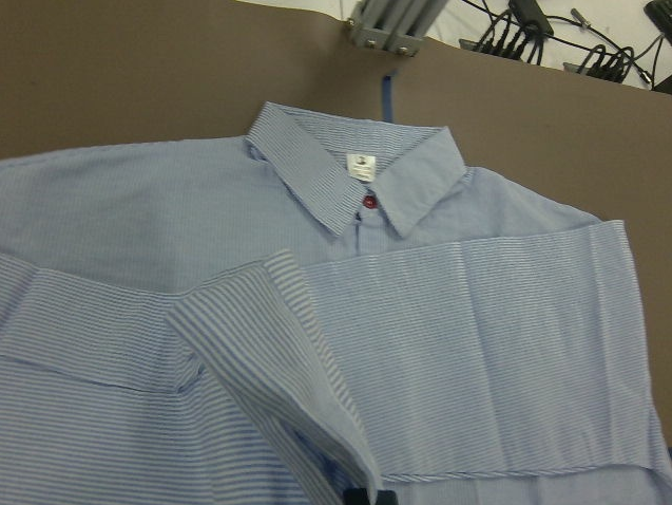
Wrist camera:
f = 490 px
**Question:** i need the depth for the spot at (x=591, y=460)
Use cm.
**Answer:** Roughly 37.3cm

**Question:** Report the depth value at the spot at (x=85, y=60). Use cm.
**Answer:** Roughly 36.7cm

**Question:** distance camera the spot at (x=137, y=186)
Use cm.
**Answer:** Roughly 34.2cm

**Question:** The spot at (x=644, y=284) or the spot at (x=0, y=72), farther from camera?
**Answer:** The spot at (x=644, y=284)

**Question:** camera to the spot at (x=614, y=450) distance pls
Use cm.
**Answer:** Roughly 38.9cm

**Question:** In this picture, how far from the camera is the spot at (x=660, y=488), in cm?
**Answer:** Roughly 39.3cm

